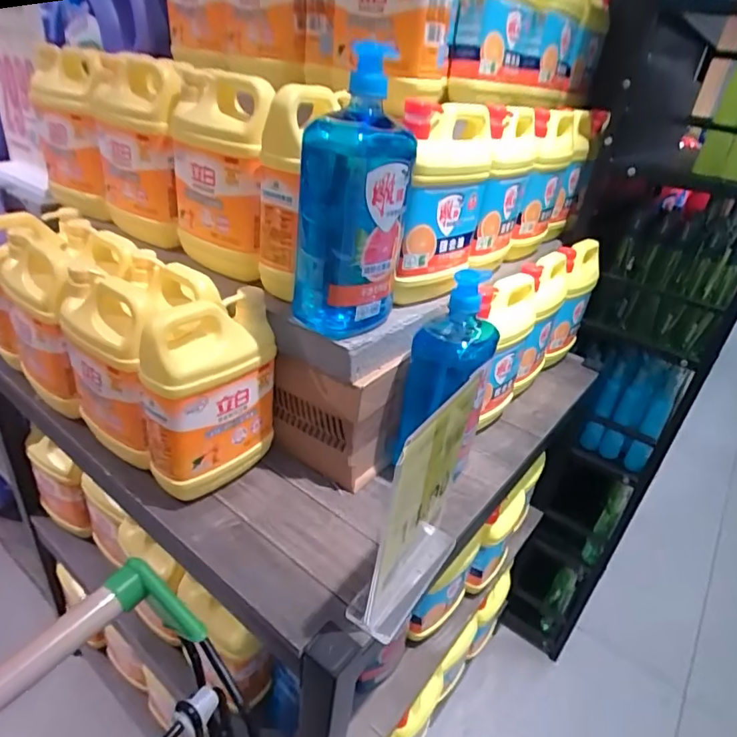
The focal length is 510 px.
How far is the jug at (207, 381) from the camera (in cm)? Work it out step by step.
Edge pixels: (200, 299), (200, 498)
Physical size ≈ 22.1 cm
Apparent size = 498 - 299 = 199 px
Distance = focal length * physical size / apparent size = 510 * 22.1 / 199 = 56.6 cm
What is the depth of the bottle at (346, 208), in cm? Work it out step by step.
Edge pixels: (362, 39), (346, 339)
Physical size ≈ 29.3 cm
Apparent size = sqrt((362 - 346)^2 + (339 - 39)^2) = 300 px
Distance = focal length * physical size / apparent size = 510 * 29.3 / 300 = 49.8 cm
